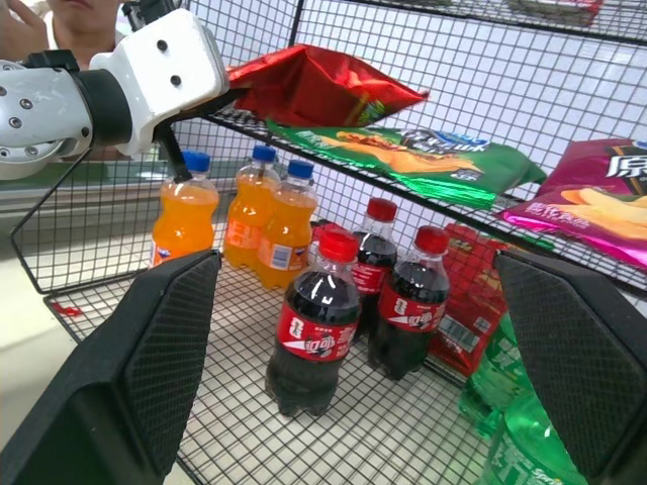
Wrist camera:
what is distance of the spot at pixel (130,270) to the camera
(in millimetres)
I'd say 457 mm.

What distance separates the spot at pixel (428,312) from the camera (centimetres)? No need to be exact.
It's 36 cm away.

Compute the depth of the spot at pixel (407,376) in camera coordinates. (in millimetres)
About 415 mm from the camera.

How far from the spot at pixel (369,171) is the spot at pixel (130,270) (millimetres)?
Looks like 344 mm.

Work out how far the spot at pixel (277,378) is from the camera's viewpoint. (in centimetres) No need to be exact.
32 cm.

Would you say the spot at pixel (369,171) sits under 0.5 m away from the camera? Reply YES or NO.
YES

